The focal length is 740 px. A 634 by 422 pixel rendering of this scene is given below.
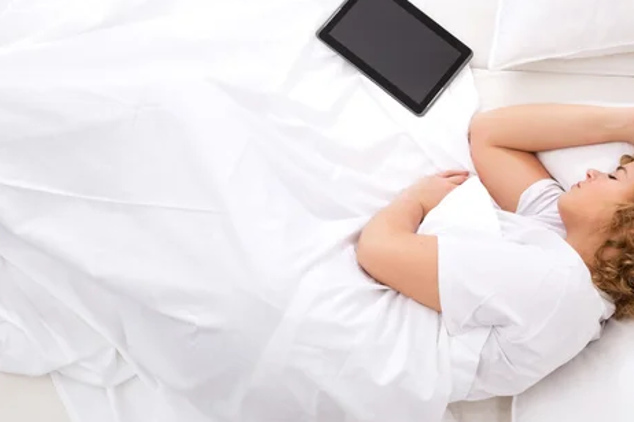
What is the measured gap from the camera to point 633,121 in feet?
3.55

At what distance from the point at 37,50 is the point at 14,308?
0.36 m

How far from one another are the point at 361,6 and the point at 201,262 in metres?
0.53

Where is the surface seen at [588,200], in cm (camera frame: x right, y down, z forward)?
(37, -1, 101)

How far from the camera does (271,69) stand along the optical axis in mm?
1126

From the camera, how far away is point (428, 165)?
116 centimetres

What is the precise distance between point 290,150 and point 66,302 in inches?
14.8

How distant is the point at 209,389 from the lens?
1003 mm

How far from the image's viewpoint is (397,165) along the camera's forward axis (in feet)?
3.76

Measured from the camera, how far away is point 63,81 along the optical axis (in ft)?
3.27

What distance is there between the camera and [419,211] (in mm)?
1093

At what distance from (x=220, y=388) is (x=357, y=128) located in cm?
44

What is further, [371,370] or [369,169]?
[369,169]

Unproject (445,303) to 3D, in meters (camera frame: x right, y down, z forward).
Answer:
(0.17, 0.12, 0.98)

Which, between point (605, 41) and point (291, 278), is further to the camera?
point (605, 41)

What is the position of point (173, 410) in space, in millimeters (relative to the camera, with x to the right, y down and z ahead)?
(-199, 277, 1034)

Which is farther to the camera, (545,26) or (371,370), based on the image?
(545,26)

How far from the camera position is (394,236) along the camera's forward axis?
3.36 ft

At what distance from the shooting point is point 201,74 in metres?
1.04

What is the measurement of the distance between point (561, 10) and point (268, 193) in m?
0.55

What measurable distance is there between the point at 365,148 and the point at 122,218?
37 cm
